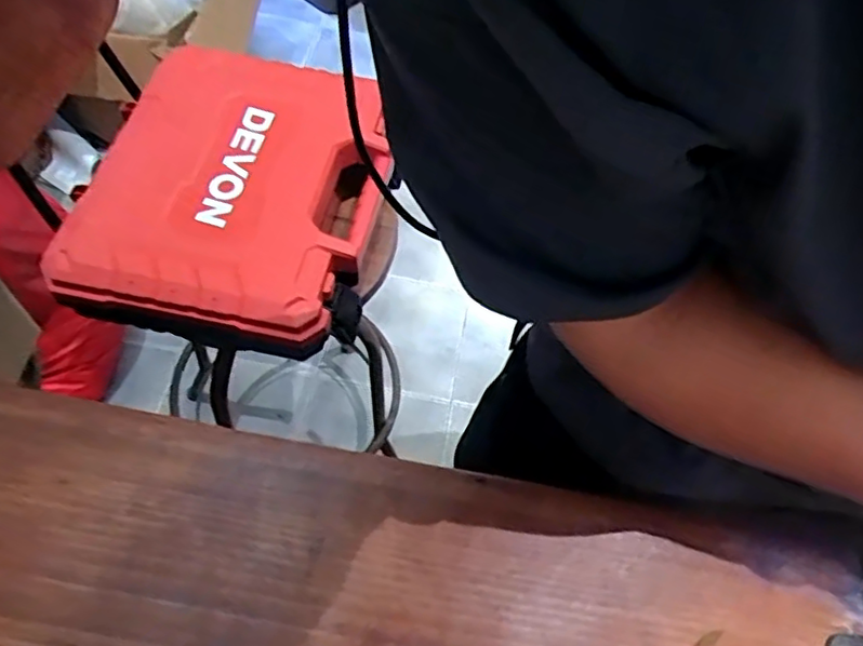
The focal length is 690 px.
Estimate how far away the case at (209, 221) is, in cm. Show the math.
Endpoints: (69, 212), (358, 275)
Actual size ≈ 33.5 cm
Size in pixels = √((358 − 69)² + (275 − 212)²) = 296 px
Distance from the camera = focal length × actual size ÷ size in pixels = 690 × 33.5 ÷ 296 = 78.1 cm
